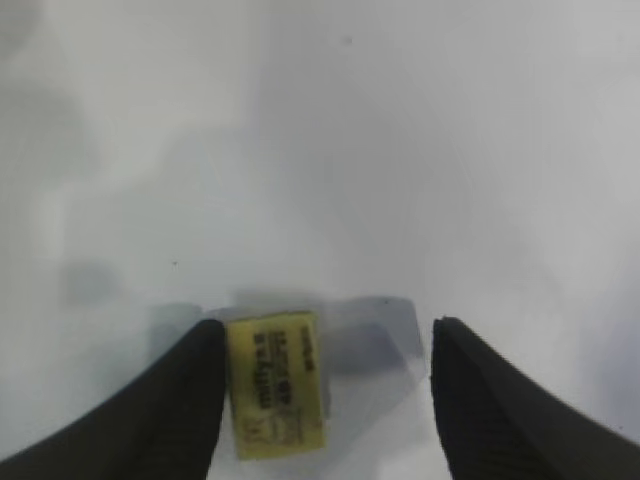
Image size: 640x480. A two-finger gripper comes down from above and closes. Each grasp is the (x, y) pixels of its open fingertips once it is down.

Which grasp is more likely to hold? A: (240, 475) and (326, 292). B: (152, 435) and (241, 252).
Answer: A

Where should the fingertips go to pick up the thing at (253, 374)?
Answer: [[188, 386], [362, 371]]

